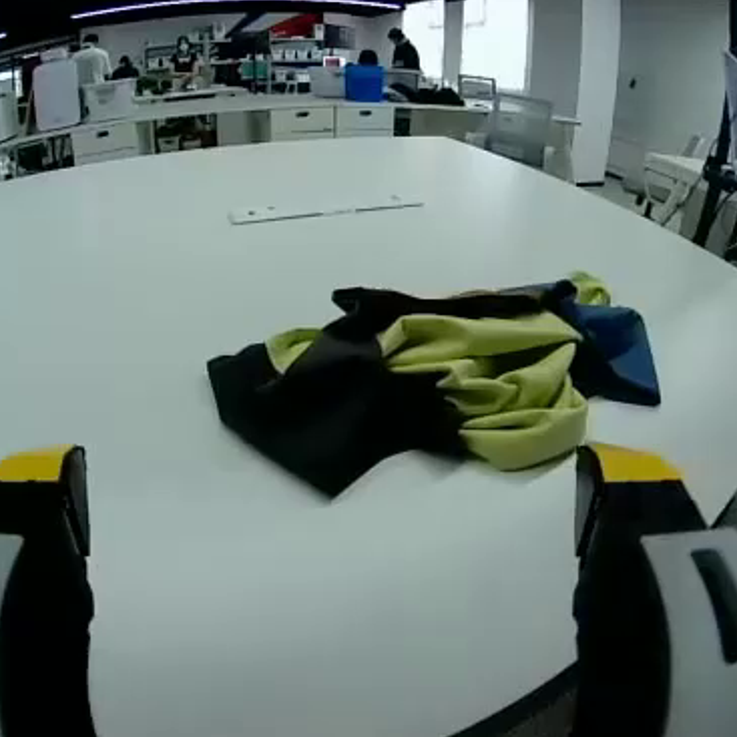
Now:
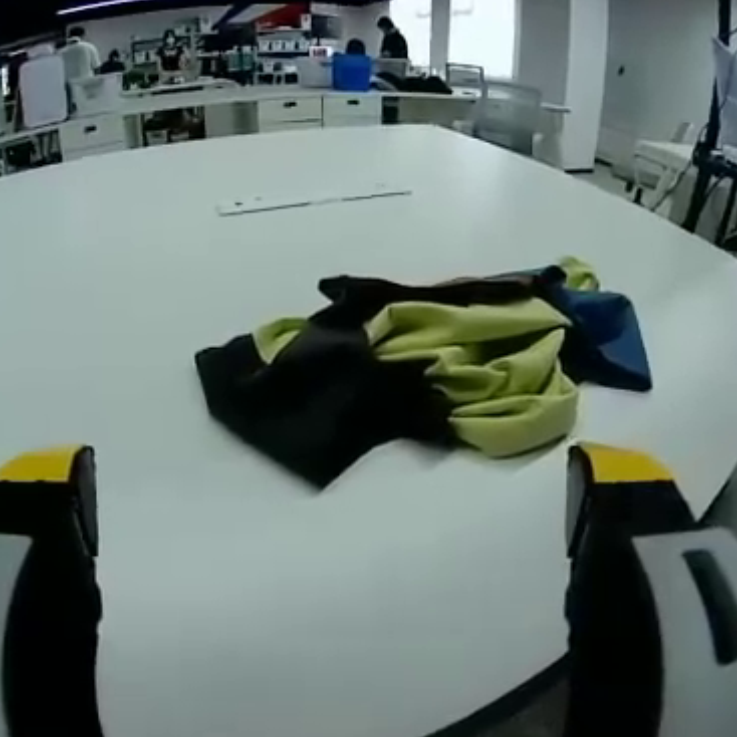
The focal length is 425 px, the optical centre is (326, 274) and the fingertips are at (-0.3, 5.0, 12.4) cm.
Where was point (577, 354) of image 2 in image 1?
[587, 368]
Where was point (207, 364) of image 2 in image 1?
[220, 372]
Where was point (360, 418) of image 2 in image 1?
[371, 429]
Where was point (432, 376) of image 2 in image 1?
[444, 388]
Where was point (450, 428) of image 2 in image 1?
[461, 441]
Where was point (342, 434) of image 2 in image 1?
[353, 445]
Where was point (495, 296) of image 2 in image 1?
[506, 309]
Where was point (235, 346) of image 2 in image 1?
[248, 355]
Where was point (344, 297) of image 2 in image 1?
[358, 309]
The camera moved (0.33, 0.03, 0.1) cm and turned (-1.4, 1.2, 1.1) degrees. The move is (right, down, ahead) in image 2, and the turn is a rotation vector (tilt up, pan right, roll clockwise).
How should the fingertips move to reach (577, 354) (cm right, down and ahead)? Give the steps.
Same point in image 1: (587, 368)
Lens distortion: too large to triangulate
Depth ≈ 28.1 cm
Right of the camera ≈ 19.3 cm
Down from the camera ≈ 6.1 cm
Offset = (right, down, depth) − fingertips = (19.3, 6.1, 28.1) − (-0.3, 5.0, 12.4) = (19.6, 1.1, 15.7) cm
Would the fingertips close on that exact spot? no
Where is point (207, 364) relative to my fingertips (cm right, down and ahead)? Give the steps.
Same point in image 1: (220, 372)
Lens distortion: small
Without the rotation = (220, 372) rotated by (1.4, -1.2, -1.1) degrees = (213, 364)
Disparity in x = 213 − 207 = 6 px, too small to triangulate
Depth ≈ 28.0 cm
Right of the camera ≈ -8.1 cm
Down from the camera ≈ 6.2 cm
Offset = (right, down, depth) − fingertips = (-8.1, 6.2, 28.0) − (-0.3, 5.0, 12.4) = (-7.8, 1.2, 15.6) cm
Would the fingertips close on that exact spot? no
